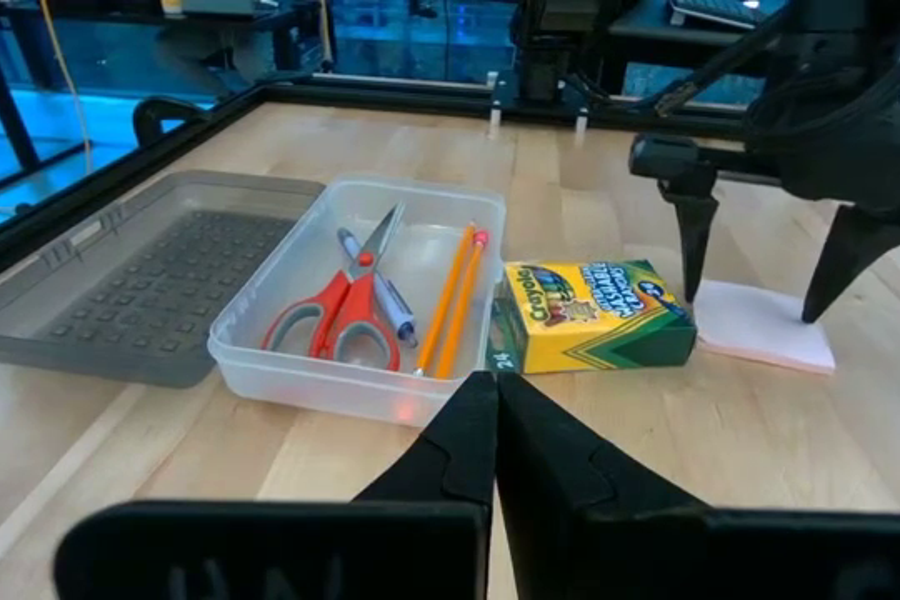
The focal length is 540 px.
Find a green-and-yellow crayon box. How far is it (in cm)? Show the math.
Position in the image: (590, 315)
Edge pixels: (491, 318), (690, 315)
Size in the image = √((690 − 491)² + (318 − 315)²) = 199 px
True size ≈ 11.3 cm
Depth = focal length × true size / size in the image = 540 × 11.3 / 199 = 30.7 cm
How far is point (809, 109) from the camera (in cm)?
26.3
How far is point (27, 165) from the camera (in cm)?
278.6
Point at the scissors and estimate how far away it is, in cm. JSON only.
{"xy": [342, 305], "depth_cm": 32.6}
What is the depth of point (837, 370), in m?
0.31
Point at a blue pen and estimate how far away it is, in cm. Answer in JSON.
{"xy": [397, 310], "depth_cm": 31.5}
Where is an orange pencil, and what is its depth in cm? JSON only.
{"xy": [449, 350], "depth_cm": 29.8}
